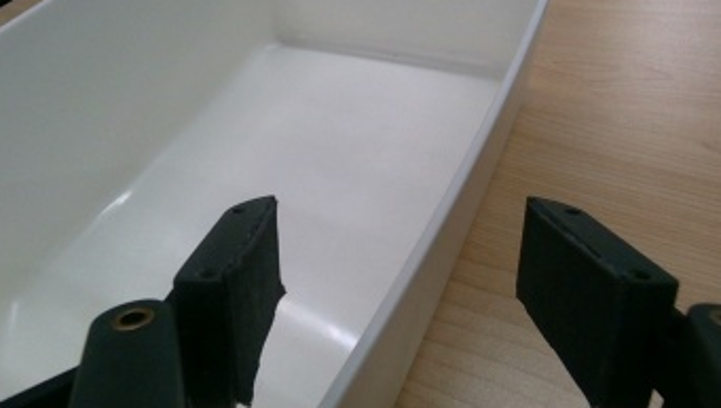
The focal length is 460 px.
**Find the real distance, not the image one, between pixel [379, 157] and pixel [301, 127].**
Approx. 5.4 centimeters.

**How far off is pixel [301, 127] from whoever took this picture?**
Approx. 26.5 centimeters.

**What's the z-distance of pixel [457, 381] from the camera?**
Approx. 16.5 centimeters.

